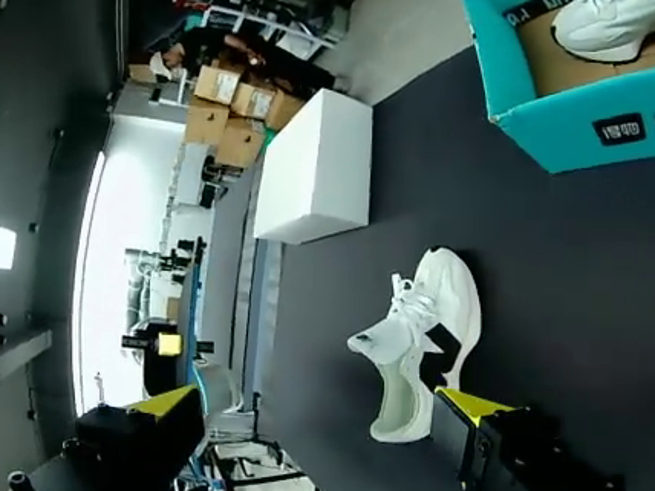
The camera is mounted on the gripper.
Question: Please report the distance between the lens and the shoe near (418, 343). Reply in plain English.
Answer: The camera sees the shoe near (418, 343) at a depth of 15.4 inches.

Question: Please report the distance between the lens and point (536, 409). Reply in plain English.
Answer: The camera sees point (536, 409) at a depth of 11.8 inches.

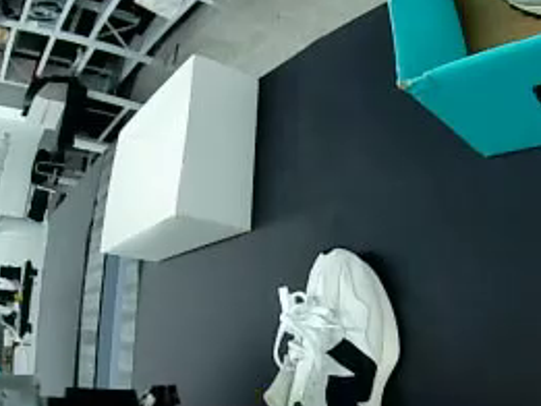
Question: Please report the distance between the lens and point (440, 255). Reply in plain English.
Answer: The camera sees point (440, 255) at a depth of 17.2 inches.

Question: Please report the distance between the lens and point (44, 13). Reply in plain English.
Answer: The camera sees point (44, 13) at a depth of 130.4 inches.

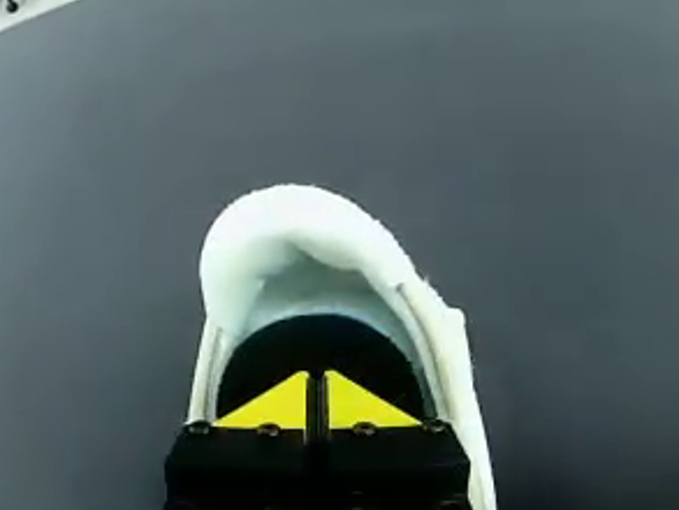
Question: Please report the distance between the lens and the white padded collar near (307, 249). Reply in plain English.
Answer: The camera sees the white padded collar near (307, 249) at a depth of 4.5 inches.

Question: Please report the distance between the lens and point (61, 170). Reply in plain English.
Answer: The camera sees point (61, 170) at a depth of 11.5 inches.

